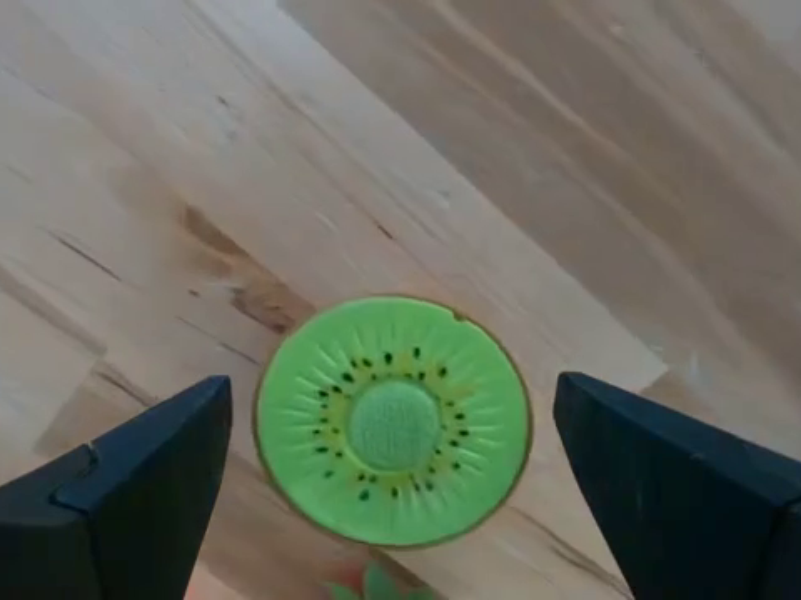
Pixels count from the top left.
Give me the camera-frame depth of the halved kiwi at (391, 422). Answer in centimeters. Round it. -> About 10 cm.
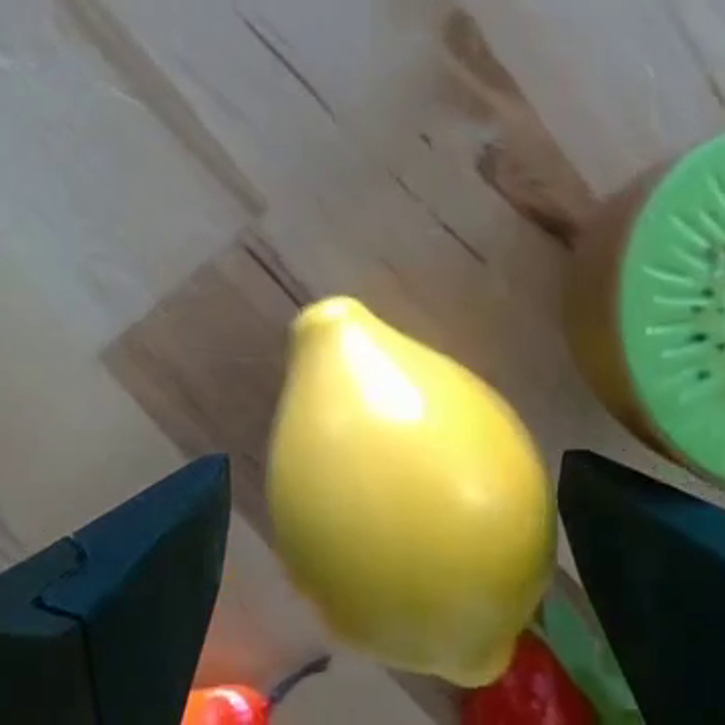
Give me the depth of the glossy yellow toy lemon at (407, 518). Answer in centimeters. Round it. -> About 8 cm.
